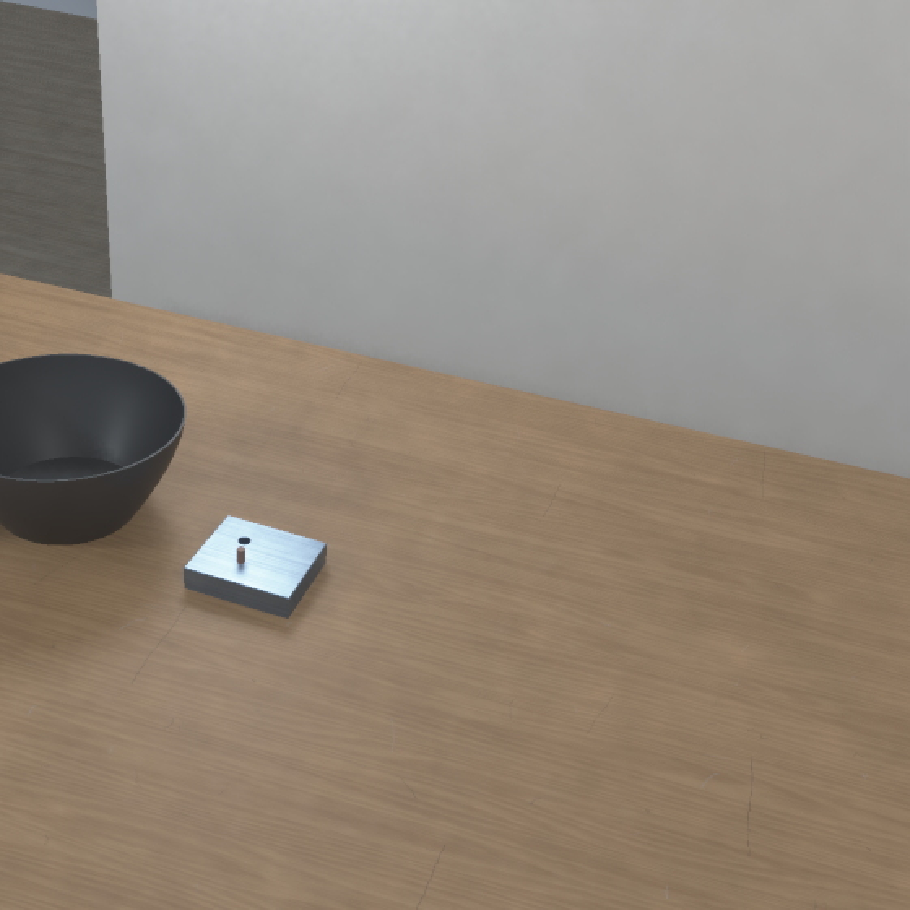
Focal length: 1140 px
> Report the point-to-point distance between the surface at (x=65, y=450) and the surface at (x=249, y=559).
169 millimeters
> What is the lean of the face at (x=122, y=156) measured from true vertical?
0°
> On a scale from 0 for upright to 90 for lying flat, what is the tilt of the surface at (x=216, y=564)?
90°
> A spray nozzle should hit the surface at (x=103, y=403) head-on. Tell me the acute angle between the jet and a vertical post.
66°
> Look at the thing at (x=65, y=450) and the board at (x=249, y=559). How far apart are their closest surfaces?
45 millimeters
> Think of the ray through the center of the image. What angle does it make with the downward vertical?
57°
